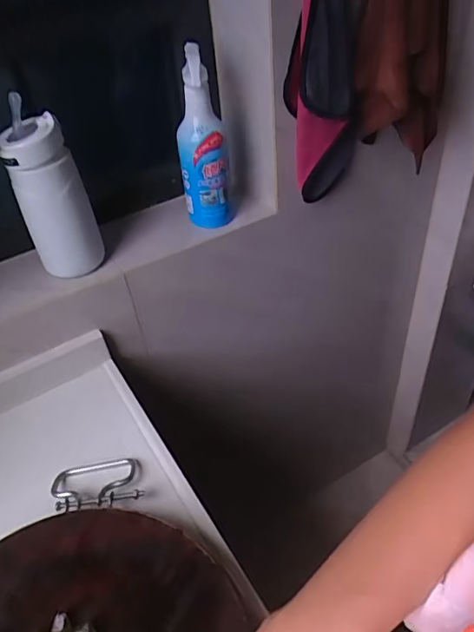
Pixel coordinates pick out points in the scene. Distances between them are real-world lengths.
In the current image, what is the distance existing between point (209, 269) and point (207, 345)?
0.571 ft

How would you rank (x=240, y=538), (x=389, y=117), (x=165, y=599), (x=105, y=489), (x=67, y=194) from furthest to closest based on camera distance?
1. (x=240, y=538)
2. (x=389, y=117)
3. (x=67, y=194)
4. (x=105, y=489)
5. (x=165, y=599)

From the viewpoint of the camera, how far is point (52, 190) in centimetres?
56.8

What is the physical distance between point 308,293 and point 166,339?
0.961 feet

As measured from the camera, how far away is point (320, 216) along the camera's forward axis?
787 mm

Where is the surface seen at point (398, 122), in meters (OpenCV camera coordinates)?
(0.216, -0.258, 0.660)

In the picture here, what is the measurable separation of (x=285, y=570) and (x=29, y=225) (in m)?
1.155

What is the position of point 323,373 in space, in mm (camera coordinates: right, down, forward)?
(196, 131, 1125)

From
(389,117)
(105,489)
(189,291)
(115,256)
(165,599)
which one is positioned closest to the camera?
(165,599)

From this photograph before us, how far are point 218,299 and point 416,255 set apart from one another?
473 millimetres

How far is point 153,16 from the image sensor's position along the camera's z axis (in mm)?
655

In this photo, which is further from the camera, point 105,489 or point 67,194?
point 67,194

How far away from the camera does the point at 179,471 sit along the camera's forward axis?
1.814 ft

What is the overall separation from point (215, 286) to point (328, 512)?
0.881 metres

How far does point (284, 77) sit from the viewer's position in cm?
60.7

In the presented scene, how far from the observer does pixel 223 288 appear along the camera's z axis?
771 millimetres

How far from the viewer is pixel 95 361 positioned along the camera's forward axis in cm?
67.7

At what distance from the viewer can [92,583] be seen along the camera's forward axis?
0.424 m

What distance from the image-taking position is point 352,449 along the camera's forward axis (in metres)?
1.305

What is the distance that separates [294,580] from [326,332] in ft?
2.472

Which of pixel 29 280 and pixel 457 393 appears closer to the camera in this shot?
pixel 29 280

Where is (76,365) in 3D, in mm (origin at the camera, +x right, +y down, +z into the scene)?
(-216, 67, 667)
